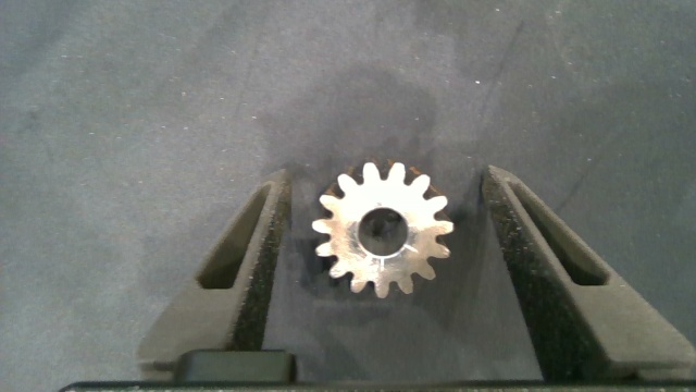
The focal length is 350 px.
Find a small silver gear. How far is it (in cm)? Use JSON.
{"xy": [385, 195], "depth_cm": 10.1}
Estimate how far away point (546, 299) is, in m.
0.08
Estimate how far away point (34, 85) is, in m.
0.13
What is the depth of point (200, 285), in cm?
7.9
